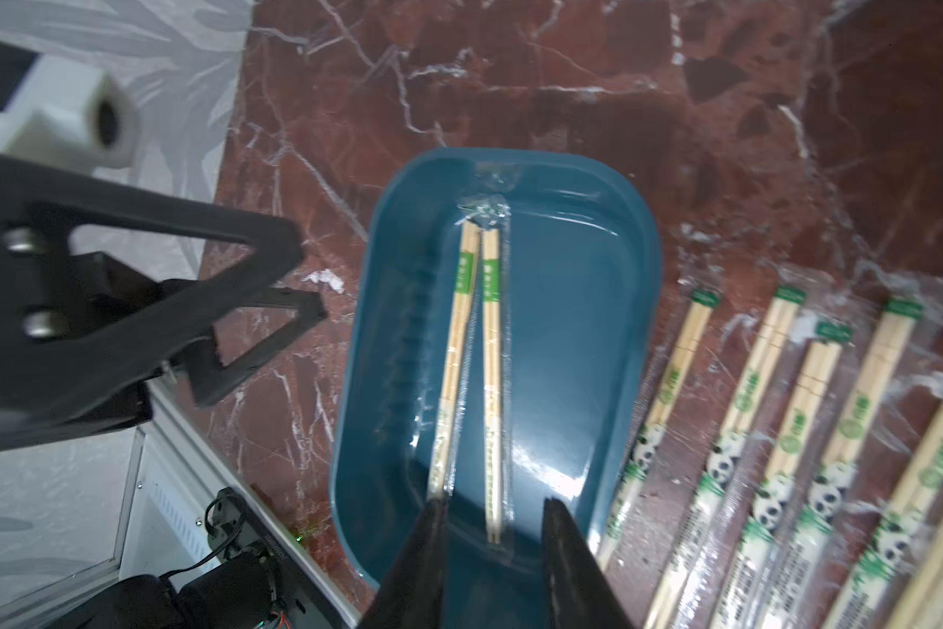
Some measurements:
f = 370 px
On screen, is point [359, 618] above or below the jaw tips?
Point [359, 618] appears below the jaw tips in the image.
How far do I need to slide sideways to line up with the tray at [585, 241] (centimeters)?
5.6 cm right to line up with the tray at [585, 241].
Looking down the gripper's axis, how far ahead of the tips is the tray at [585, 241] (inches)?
6.2 in.
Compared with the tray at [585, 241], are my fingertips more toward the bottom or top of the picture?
The fingertips are nearer the bottom of the picture than the tray at [585, 241].
